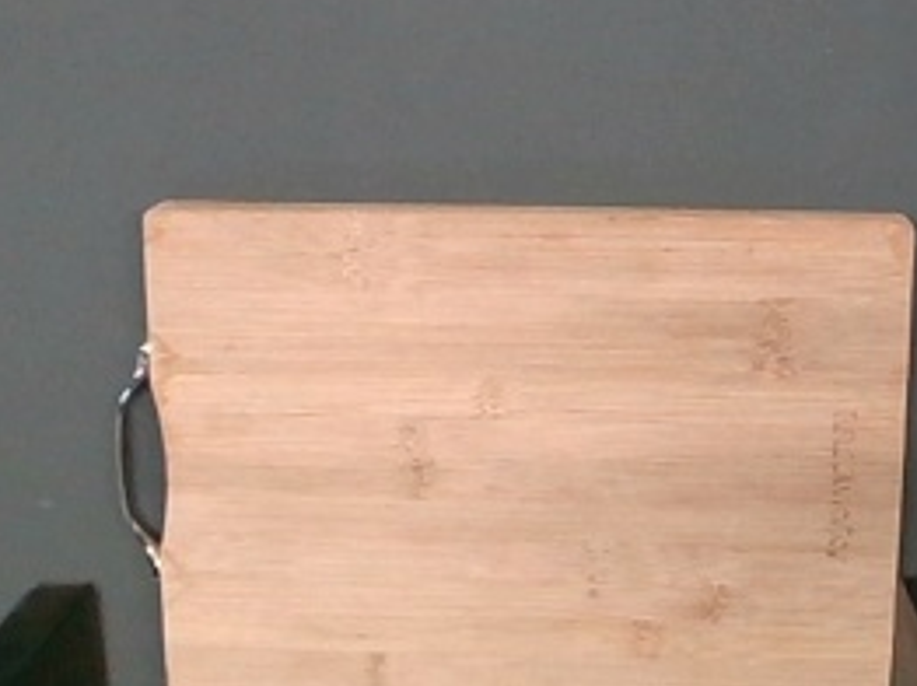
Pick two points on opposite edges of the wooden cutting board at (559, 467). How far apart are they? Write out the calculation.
Actual size: about 32.3 cm
Endpoints: (168, 461), (900, 474)
Size in the image = sqrt((900 - 168)^2 + (474 - 461)^2) = 732 px
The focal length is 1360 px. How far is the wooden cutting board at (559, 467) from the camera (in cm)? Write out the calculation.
Distance = focal length * actual size / size in the image = 1360 * 32.3 / 732 = 60.0 cm
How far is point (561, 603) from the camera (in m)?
0.607
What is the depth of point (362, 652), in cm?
61.6
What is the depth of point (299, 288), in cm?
58.9
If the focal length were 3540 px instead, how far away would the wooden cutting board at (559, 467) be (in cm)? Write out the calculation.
Distance = focal length * actual size / size in the image = 3540 * 32.3 / 732 = 156.2 cm
